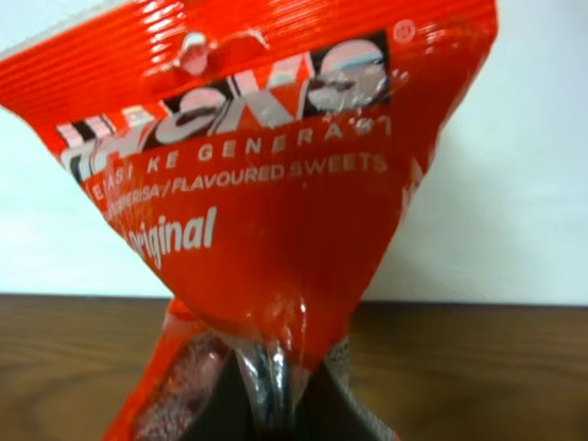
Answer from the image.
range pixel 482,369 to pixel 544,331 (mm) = 67
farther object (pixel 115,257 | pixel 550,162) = pixel 115,257
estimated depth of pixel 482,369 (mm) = 333
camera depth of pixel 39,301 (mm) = 388
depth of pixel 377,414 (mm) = 316
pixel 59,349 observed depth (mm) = 356
